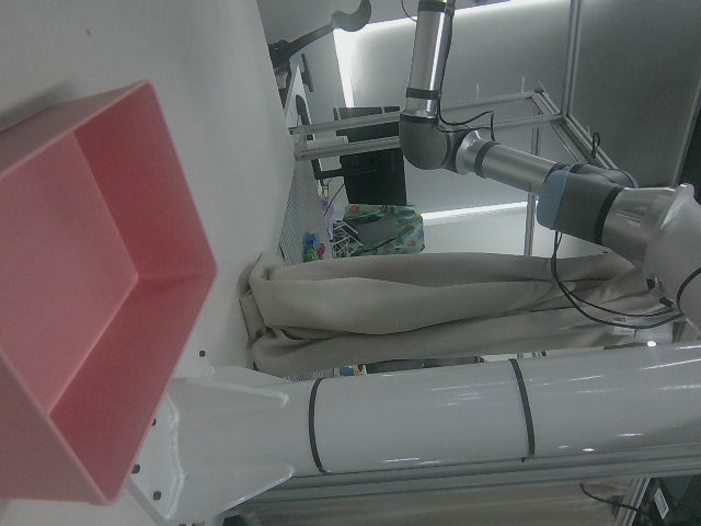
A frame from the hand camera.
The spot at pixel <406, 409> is 31 cm above the table.
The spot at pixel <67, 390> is 0 cm above the table.
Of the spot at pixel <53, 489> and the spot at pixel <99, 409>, the spot at pixel <99, 409> is lower.
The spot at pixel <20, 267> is 0 cm above the table.
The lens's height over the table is 33 cm.
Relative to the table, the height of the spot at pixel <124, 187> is 3 cm.
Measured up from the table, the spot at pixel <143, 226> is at 3 cm.
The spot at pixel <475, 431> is 39 cm above the table.
